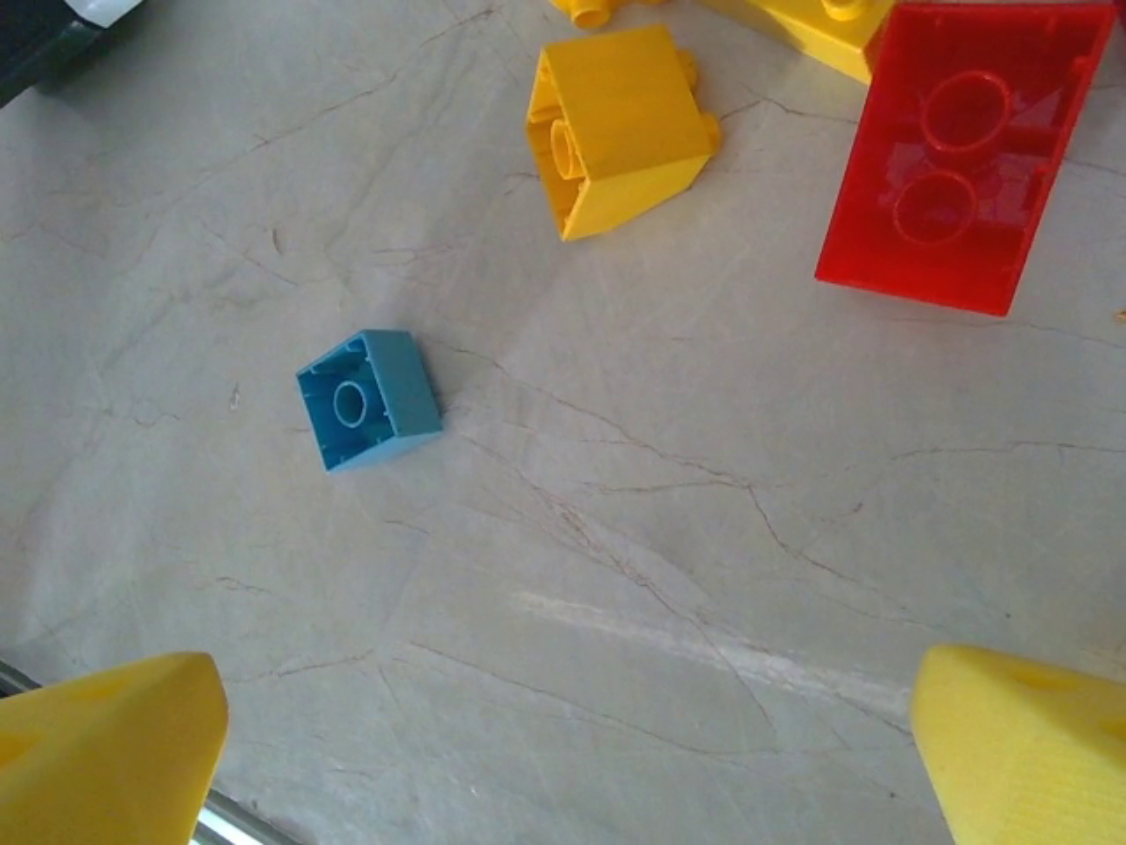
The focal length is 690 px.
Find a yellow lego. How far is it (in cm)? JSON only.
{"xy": [620, 136], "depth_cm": 14.3}
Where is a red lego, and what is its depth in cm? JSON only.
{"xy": [979, 87], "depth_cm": 11.5}
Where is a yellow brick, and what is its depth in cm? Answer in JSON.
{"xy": [831, 30], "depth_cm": 12.7}
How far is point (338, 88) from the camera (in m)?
0.216
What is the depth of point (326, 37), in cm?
21.7
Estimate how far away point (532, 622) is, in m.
0.195
